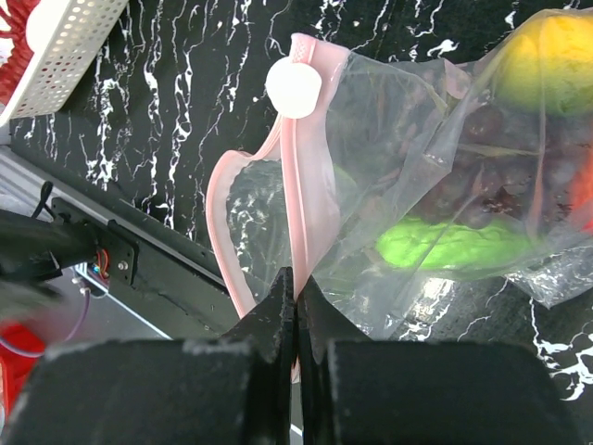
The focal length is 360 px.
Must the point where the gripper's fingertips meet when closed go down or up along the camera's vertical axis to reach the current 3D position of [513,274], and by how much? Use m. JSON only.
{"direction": "down", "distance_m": 0.022}

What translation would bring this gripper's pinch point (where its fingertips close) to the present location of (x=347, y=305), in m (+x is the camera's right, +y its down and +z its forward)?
(0.050, 0.060, 0.217)

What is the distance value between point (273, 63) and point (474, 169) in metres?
0.221

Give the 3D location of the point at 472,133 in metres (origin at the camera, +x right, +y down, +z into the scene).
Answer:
(0.137, -0.074, 0.287)

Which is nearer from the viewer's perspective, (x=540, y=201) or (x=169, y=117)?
(x=540, y=201)

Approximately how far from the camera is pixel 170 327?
0.527m

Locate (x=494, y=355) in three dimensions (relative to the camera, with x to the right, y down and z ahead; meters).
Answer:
(0.018, 0.012, 0.033)

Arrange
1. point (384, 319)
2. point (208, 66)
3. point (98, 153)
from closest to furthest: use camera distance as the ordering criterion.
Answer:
point (384, 319) < point (208, 66) < point (98, 153)

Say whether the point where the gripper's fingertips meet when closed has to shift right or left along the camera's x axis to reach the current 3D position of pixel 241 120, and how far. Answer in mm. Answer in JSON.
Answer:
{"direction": "left", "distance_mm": 63}

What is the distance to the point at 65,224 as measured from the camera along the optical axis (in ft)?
1.709

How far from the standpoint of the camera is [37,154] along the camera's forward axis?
599mm

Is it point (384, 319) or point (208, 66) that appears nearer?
point (384, 319)

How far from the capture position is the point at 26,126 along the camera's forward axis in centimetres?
59.5

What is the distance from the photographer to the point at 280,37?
36.1cm

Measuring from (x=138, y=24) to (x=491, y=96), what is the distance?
40.9cm

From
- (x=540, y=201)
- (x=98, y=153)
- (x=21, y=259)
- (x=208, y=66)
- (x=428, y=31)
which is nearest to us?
(x=540, y=201)

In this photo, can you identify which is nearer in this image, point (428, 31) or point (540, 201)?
point (540, 201)

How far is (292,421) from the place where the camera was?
3.35 inches

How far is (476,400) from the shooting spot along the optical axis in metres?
0.031

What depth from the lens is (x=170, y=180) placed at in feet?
1.543

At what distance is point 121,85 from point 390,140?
37.7 centimetres

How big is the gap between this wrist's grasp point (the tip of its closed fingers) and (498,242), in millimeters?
214

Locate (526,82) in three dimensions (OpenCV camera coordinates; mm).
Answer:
(166, -105, 262)

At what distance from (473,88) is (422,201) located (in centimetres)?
9.7

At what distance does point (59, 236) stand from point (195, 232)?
19.5 centimetres

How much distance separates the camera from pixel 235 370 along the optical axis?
0.034 metres

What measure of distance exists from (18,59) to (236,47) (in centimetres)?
34.5
